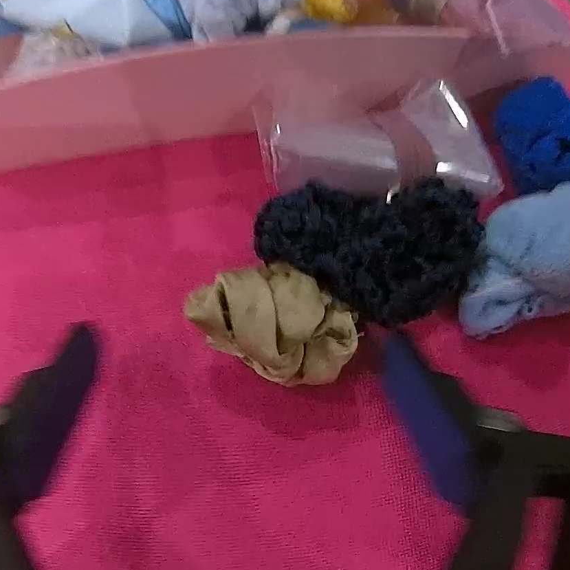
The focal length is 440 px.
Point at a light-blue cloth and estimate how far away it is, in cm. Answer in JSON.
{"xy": [549, 245], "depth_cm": 11.8}
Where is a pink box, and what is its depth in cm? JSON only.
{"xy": [137, 98], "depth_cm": 15.9}
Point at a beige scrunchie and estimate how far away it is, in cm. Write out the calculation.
Position in the image: (267, 315)
Edge pixels: (214, 283), (345, 362)
Size in pixels = √((345 − 214)² + (362 − 283)²) = 153 px
Actual size ≈ 4.4 cm
Distance from the camera = focal length × actual size / size in pixels = 440 × 4.4 / 153 = 12.7 cm
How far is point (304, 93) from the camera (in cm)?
15.8
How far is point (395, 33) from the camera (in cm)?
14.2
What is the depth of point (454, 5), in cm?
15.5
